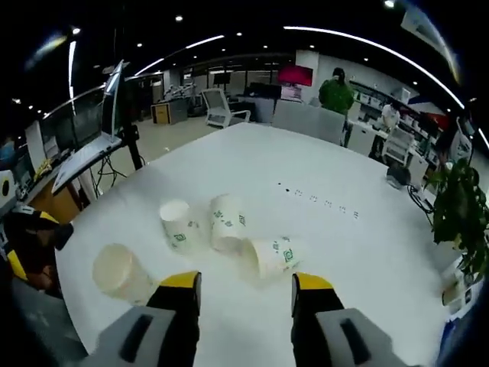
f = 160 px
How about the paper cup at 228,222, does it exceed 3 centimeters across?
yes
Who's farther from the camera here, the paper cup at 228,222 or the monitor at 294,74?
the monitor
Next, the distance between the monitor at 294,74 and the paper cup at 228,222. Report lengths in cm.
270.2 centimeters
